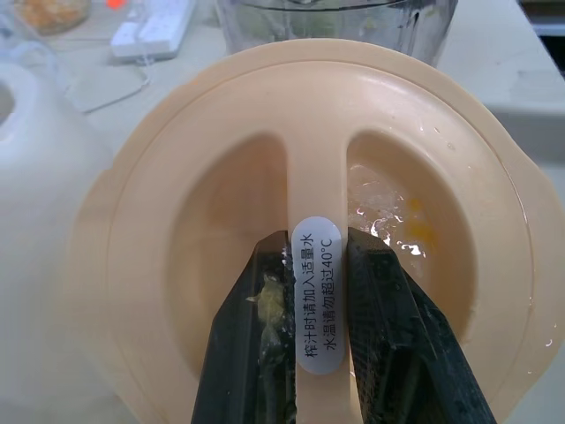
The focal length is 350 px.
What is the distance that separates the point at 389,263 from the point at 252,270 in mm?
30

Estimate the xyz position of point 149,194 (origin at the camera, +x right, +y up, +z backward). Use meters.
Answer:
(-0.037, 0.005, -0.097)

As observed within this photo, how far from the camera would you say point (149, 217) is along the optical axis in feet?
0.32

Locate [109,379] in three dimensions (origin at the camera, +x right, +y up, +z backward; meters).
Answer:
(-0.046, -0.044, -0.092)

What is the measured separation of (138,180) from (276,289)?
0.176 feet

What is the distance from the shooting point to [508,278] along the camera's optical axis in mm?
93

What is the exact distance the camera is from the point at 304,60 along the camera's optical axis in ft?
0.34

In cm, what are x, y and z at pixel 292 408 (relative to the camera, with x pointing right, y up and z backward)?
(0.2, -3.5, -6.1)

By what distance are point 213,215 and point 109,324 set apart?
1.63 inches

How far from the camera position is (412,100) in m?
0.10

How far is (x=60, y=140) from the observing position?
0.14m

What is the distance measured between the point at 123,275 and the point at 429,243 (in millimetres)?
89

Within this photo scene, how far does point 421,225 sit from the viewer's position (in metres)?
0.11

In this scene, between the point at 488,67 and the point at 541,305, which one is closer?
the point at 541,305

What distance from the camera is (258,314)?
6.5cm

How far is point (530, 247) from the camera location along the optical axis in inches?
3.74

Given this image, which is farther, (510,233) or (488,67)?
(488,67)

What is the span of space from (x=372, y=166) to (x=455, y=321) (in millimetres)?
50

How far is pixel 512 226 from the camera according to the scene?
96mm

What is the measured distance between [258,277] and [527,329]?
0.08 meters
